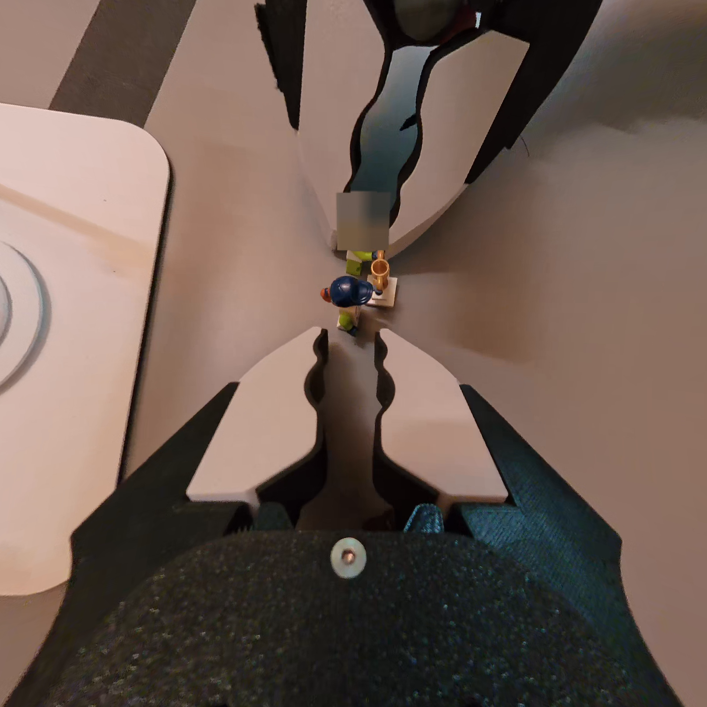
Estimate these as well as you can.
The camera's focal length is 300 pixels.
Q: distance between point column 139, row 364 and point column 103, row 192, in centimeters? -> 9.0
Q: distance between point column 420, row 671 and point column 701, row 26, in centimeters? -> 42.0
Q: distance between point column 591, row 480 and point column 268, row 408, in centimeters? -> 18.3
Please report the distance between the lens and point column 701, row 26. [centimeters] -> 22.0
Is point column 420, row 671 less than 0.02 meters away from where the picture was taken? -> No
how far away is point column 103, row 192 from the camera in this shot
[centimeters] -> 15.2
